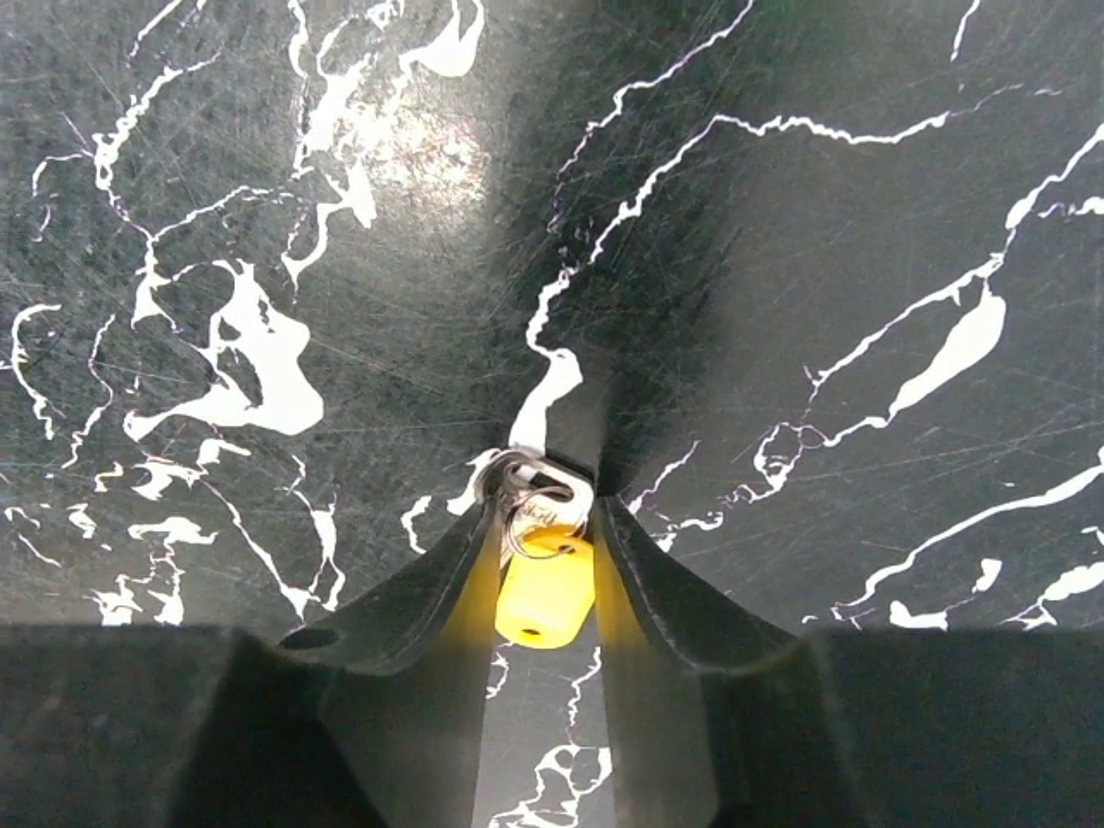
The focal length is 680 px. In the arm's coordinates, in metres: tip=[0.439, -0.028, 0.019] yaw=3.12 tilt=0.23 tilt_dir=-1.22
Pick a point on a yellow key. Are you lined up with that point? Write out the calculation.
Yellow key: pixel (545, 599)
Going straight down, the gripper lands at: (546, 508)
Gap right in the picture: about 0.001 m
Gap up in the picture: about -0.027 m
Picture right, in the arm's axes = (cos(yaw), sin(yaw)) = (cos(3.12), sin(3.12)) = (-1.000, 0.022)
Picture up, in the arm's axes = (-sin(yaw), cos(yaw)) = (-0.022, -1.000)
Move = gap right * picture right + gap up * picture up = 0.001 * (-1.000, 0.022) + (-0.027) * (-0.022, -1.000) = (0.000, 0.027) m
Goal = tip + move = (0.439, -0.028) + (0.000, 0.027) = (0.439, -0.001) m
Distance to move = sqrt(0.000^2 + 0.027^2) = 0.027 m
Lined up (within 0.02 m)? 0.027 >= 0.02, so no
